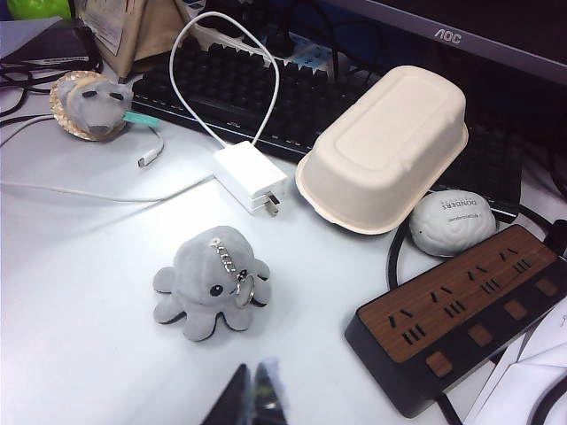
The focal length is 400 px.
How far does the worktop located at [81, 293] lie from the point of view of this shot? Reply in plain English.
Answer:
The scene depth at the worktop located at [81, 293] is 12.2 in.
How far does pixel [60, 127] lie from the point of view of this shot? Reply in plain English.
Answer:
The scene depth at pixel [60, 127] is 17.4 in.
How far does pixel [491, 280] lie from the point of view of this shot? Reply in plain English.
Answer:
The scene depth at pixel [491, 280] is 12.4 in.
